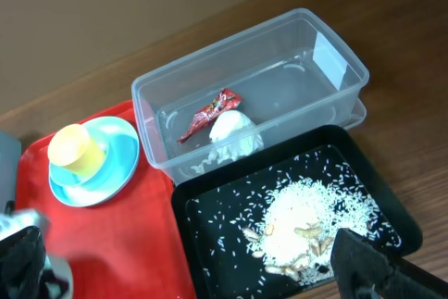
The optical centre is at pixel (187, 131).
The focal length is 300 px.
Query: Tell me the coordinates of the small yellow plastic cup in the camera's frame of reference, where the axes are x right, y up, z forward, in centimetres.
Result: (-17.8, -3.1, 47.2)
